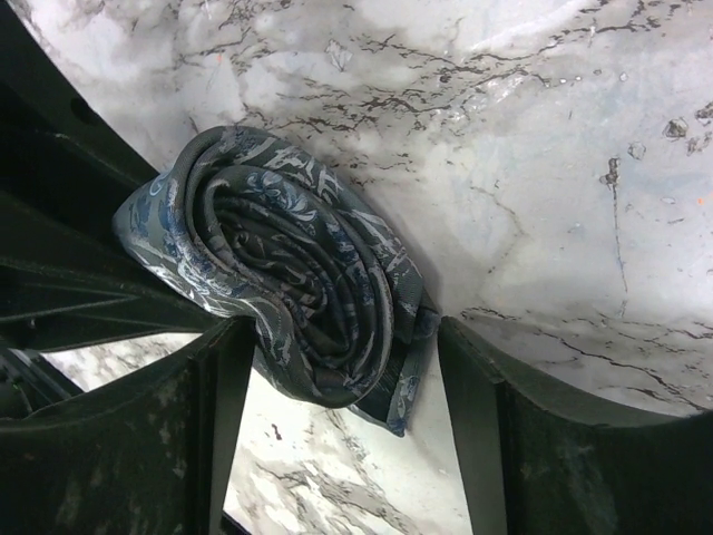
Operator: What's the camera's distance to the spot at [408, 56], in millimeters?
Robot: It's 141 mm away.
Operator: Does the spot at [393, 518] lie beyond 100 mm of the camera?
Robot: yes
Operator: Looking from the camera, how much further away is the spot at [274, 479] than the spot at [199, 100], in millimeters?
Robot: The spot at [274, 479] sits 42 mm further back.
Operator: At what distance from the camera does the spot at [157, 161] appear, in millimeters?
Robot: It's roughly 234 mm from the lens.
Operator: How far away does the spot at [430, 101] sit from the point where this was shot, in millimeters?
Robot: About 140 mm.
Operator: how far away is the spot at [172, 20] from the camera in this shot
Give it in millimeters.
Robot: 201 mm from the camera.
